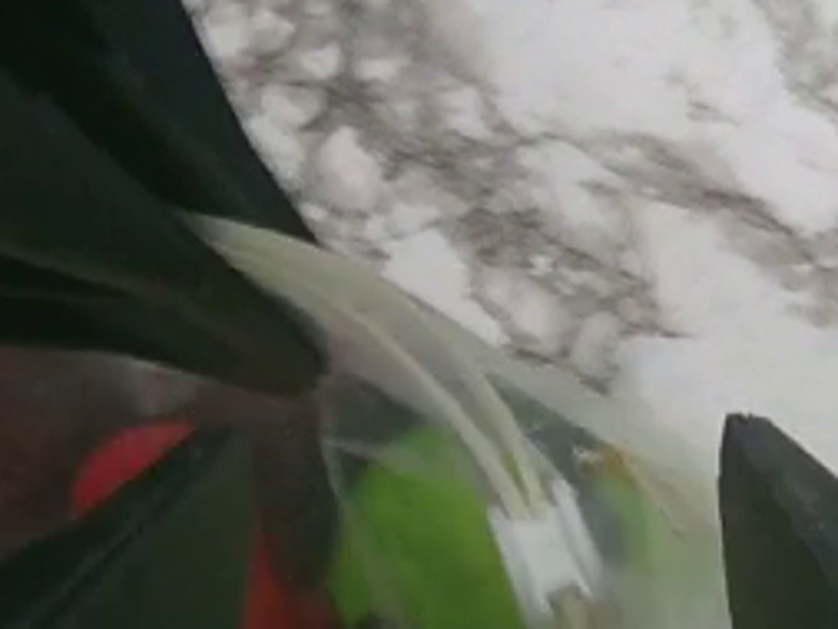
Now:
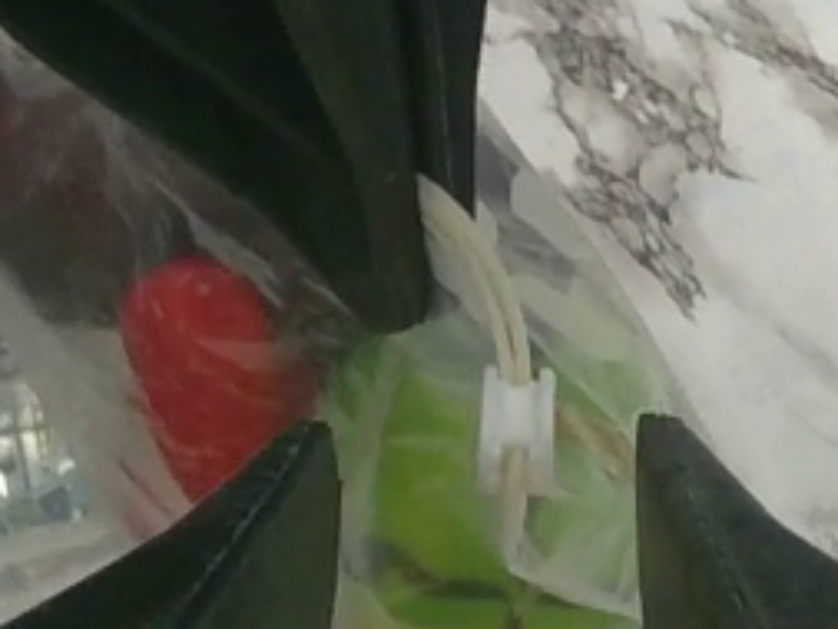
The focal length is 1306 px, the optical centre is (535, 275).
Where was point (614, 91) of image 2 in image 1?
[534, 266]
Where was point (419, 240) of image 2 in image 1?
moved
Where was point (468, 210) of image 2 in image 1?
moved
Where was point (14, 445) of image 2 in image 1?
out of view
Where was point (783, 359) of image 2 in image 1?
hidden
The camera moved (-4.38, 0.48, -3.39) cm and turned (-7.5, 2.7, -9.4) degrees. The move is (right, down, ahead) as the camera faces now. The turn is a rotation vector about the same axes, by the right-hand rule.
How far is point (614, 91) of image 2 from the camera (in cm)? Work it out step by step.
In image 1: (534, 266)
Lens distortion: small
Without the rotation = (534, 266) rotated by (7.5, -2.7, 9.4) degrees = (488, 89)
Parallax in x = 488 − 614 = -126 px
Pixels from centre = 488 − 535 = -47 px
Depth = (focal length × move right − pixels from centre × move ahead) / parallax = (1306 × (-4.38) − (-47) × (-3.39)) / (-126) = (-5720.28 − 159.33) / (-126) = -5879.61 / (-126) = 46.7 cm
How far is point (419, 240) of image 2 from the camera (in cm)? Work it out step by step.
In image 1: it moved, so can't triangulate
Depth ≈ 18.8 cm
